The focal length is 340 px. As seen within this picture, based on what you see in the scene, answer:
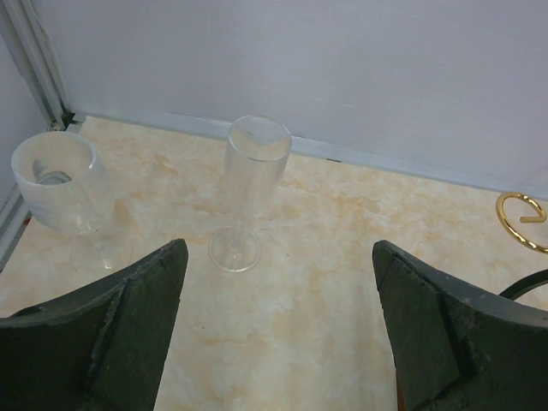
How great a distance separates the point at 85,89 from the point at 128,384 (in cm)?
54.6

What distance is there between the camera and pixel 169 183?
1.571 ft

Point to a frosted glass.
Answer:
[55,184]

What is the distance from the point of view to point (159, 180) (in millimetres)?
478

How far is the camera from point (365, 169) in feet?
1.893

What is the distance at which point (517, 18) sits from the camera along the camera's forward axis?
0.400 metres

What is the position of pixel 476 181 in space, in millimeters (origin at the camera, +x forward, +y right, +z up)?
(622, 371, 45)

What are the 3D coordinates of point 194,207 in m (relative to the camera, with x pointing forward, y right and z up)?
(0.466, -0.116, -0.002)

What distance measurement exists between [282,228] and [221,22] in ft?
0.929

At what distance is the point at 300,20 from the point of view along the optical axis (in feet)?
1.369

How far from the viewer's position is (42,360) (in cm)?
6.1

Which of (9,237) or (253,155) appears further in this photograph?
(9,237)

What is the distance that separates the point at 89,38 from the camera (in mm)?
449

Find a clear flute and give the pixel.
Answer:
(253,171)

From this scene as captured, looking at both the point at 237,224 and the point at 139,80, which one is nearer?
the point at 237,224

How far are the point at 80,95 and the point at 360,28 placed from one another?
1.414ft

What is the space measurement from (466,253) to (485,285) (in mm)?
53

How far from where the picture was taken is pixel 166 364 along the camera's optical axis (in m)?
0.354

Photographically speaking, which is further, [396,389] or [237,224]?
[237,224]
